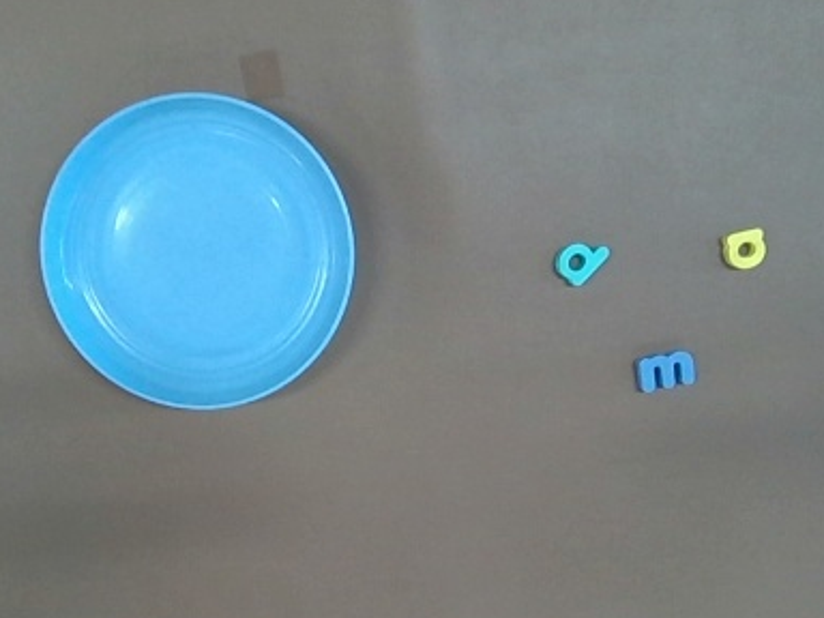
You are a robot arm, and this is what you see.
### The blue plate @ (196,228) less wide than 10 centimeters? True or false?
False.

